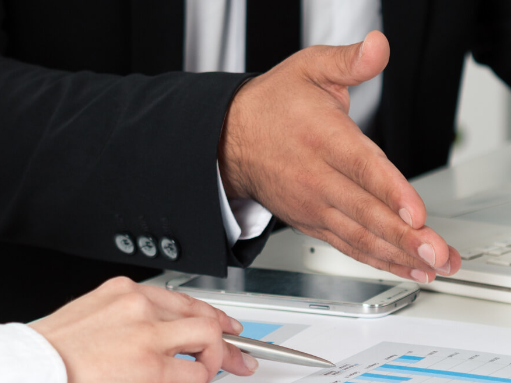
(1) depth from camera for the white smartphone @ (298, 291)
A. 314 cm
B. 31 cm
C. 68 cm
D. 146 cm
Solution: C. 68 cm
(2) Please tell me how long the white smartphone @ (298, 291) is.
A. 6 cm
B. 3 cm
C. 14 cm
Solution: C. 14 cm
